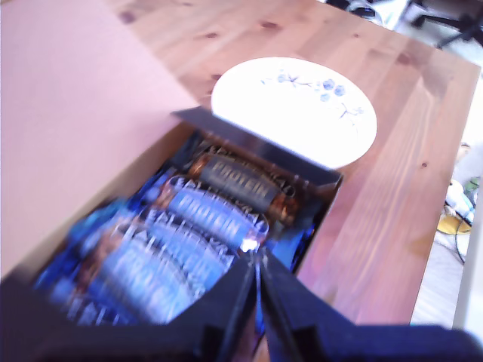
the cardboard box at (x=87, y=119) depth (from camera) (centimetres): 25
